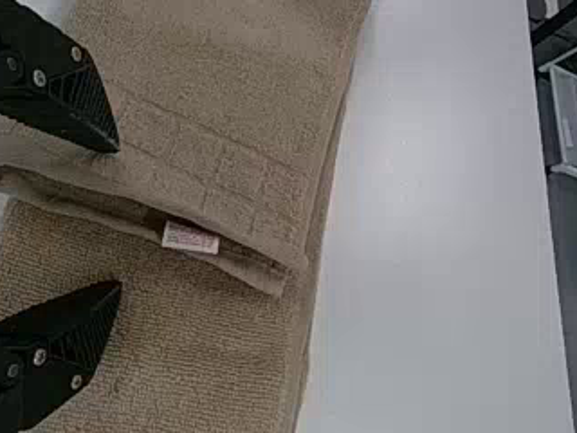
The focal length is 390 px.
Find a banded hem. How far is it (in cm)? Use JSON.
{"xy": [172, 177], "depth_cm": 19.9}
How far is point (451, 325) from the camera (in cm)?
25.5
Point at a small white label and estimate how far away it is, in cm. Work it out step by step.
Pixel: (190, 239)
Endpoints: (163, 233), (219, 247)
Size in pixels = √((219 − 163)² + (247 − 233)²) = 58 px
Real size ≈ 2.8 cm
Depth = focal length × real size / size in pixels = 390 × 2.8 / 58 = 18.8 cm
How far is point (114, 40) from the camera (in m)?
0.224
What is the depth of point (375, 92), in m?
0.300
